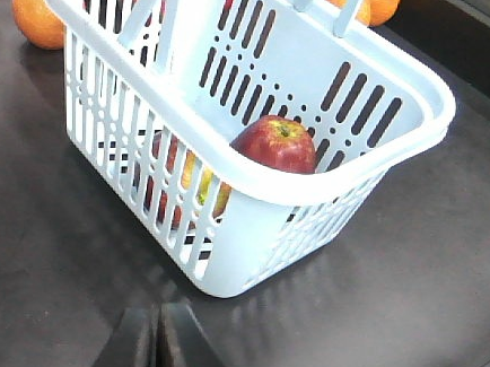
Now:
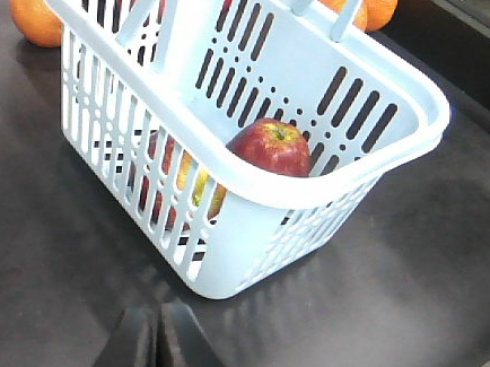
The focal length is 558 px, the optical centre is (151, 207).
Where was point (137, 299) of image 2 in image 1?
[144, 299]
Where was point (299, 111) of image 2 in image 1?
[303, 107]
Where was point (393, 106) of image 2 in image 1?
[398, 100]
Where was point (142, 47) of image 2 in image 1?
[145, 48]
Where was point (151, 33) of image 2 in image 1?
[153, 33]
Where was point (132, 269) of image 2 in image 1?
[139, 269]
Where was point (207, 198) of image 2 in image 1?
[212, 196]
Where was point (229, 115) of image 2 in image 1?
[233, 113]
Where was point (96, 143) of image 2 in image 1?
[100, 144]
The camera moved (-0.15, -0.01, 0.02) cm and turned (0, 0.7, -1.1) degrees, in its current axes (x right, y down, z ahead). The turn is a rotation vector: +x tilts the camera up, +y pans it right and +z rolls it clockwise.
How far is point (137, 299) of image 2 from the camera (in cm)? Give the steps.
Match in image 1: (144, 299)
Lens distortion: small
With the camera's turn undone = (144, 299) rotated by (0, -0.7, 1.1) degrees = (135, 299)
Shift in x = 135 - 137 = -2 px, too small to triangulate
Depth by eye ≈ 43.0 cm
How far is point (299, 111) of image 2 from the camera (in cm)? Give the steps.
Match in image 1: (303, 107)
Lens distortion: small
With the camera's turn undone = (303, 107) rotated by (0, -0.7, 1.1) degrees = (298, 110)
Shift in x = 298 - 299 = -1 px, too small to triangulate
Depth by eye ≈ 50.8 cm
